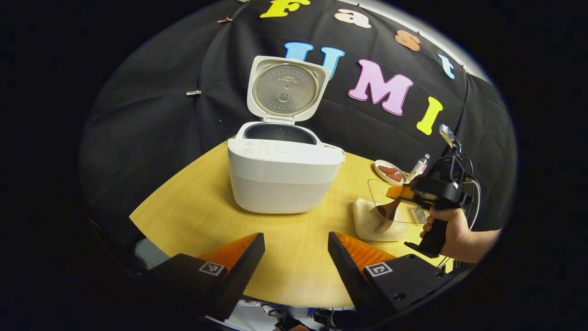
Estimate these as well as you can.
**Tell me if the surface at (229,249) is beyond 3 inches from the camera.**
yes

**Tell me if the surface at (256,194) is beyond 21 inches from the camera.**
no

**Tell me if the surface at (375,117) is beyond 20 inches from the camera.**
yes

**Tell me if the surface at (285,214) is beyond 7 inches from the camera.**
yes

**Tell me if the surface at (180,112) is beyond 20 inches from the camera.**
yes

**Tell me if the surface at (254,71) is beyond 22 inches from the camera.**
no

